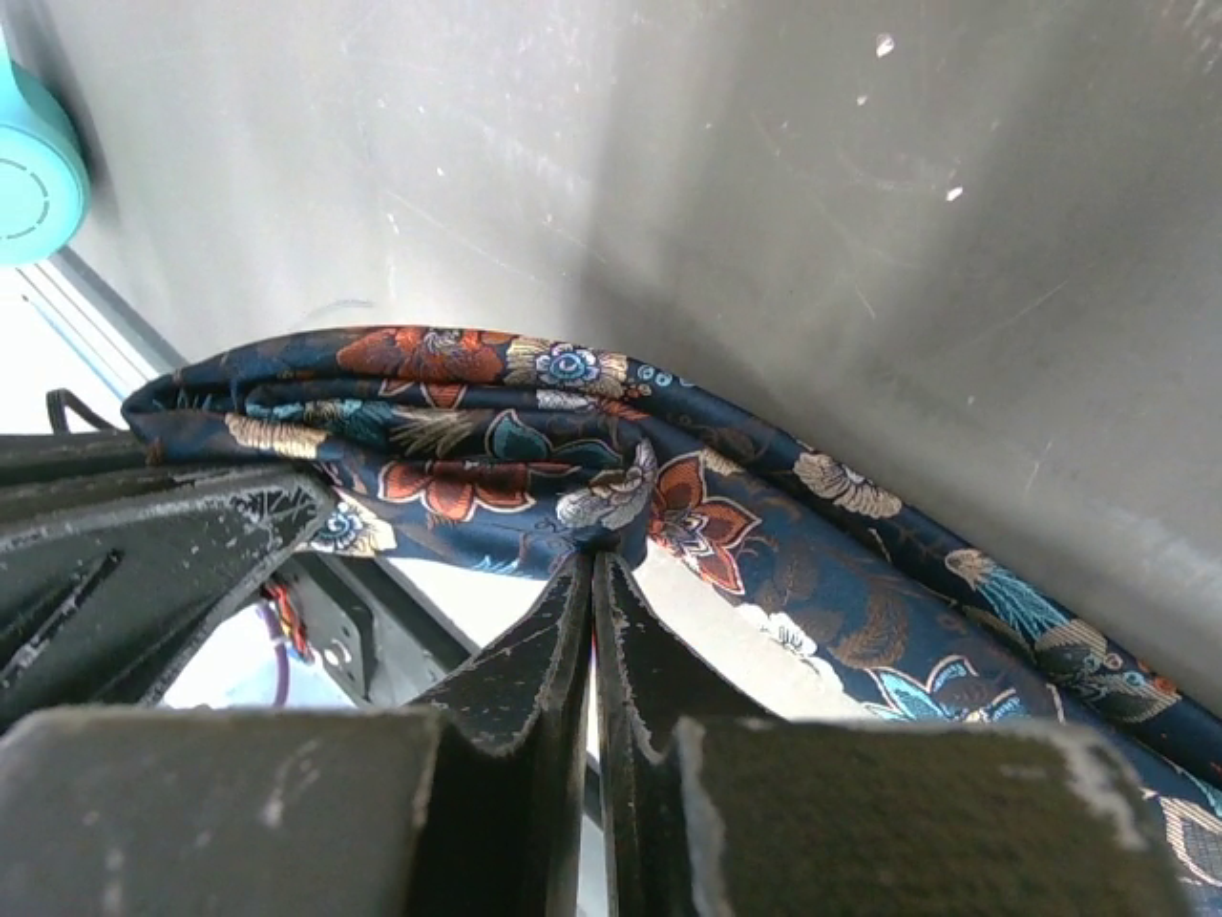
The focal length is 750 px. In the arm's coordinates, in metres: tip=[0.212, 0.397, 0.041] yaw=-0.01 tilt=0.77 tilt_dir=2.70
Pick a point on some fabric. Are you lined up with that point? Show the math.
Fabric: at (482, 449)
Where the gripper would land if lowered vertically: (676, 505)
Offset right in the picture ≈ -0.018 m
Offset up in the picture ≈ 0.025 m
Picture right, in the arm's axes = (cos(yaw), sin(yaw)) = (cos(-0.01), sin(-0.01)) = (1.000, -0.010)
Picture up, in the arm's axes = (-sin(yaw), cos(yaw)) = (0.010, 1.000)
Move = offset right × picture right + offset up × picture up = -0.018 × (1.000, -0.010) + 0.025 × (0.010, 1.000) = (-0.018, 0.025) m
New position = tip + move = (0.212, 0.397) + (-0.018, 0.025) = (0.194, 0.422) m
Distance to move = √((-0.018)² + 0.025²) = 0.031 m
Lined up (within 0.02 m)? 0.031 ≥ 0.02, so no
